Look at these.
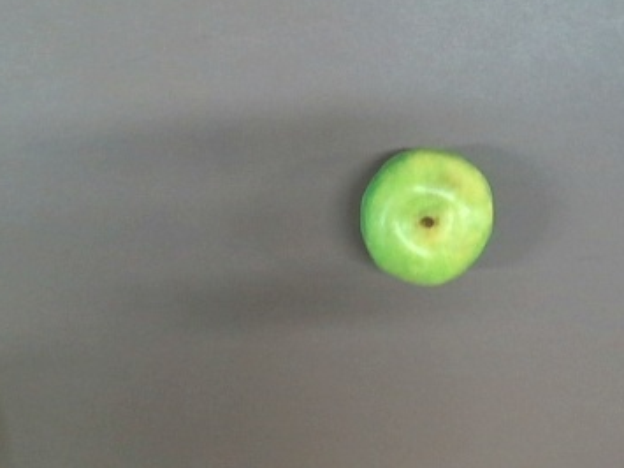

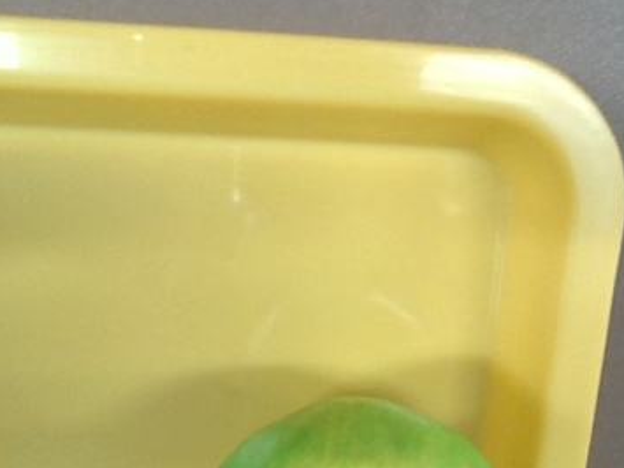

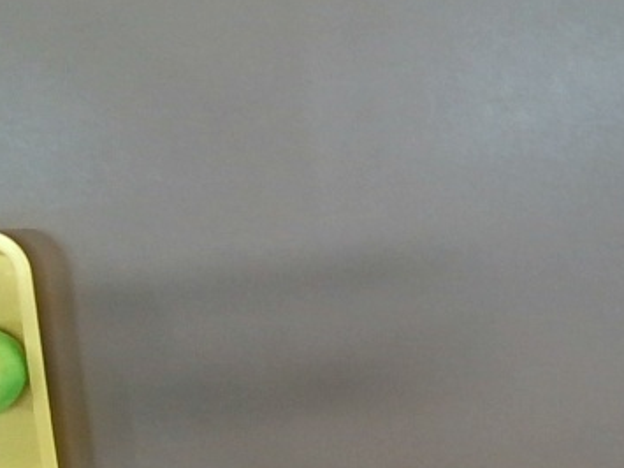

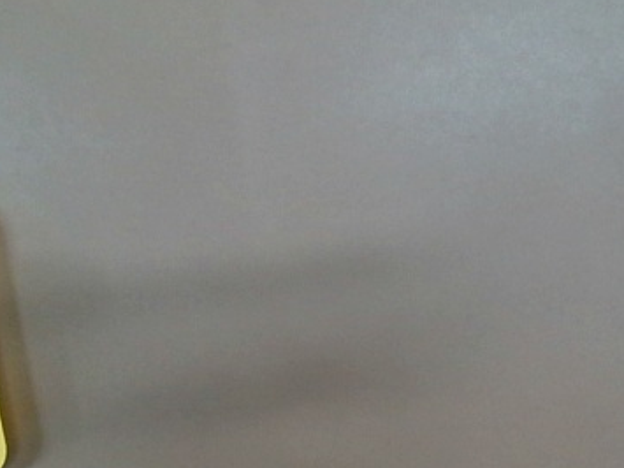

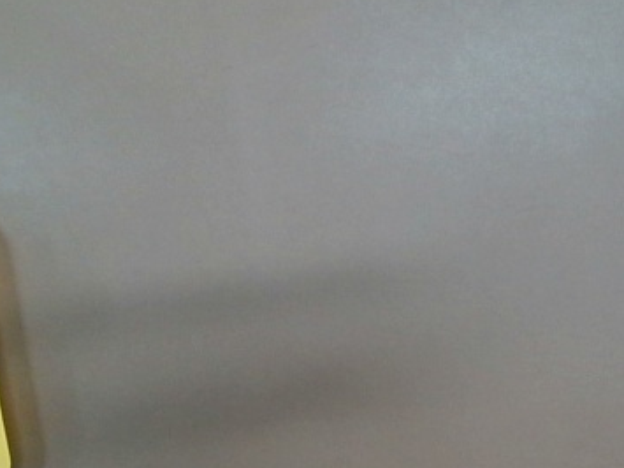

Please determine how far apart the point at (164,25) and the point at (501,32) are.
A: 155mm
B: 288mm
B

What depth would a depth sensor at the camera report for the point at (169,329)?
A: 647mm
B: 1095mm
A

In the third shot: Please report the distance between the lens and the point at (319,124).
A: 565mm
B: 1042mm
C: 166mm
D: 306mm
A

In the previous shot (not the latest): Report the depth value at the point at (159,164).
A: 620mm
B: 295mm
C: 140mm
A

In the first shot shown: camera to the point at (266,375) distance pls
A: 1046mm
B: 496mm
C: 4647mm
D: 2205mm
B

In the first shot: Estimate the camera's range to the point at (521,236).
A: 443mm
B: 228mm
A

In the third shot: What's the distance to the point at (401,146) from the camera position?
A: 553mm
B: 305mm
A

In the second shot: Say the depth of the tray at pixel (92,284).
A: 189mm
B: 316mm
A

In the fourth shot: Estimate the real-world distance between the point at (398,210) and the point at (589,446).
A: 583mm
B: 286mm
B

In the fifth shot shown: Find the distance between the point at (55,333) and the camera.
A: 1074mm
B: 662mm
B

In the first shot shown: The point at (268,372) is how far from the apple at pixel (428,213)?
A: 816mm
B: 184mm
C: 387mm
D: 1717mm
B

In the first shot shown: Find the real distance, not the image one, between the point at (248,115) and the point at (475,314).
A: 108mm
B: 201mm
B

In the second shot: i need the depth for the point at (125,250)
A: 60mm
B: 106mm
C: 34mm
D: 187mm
D

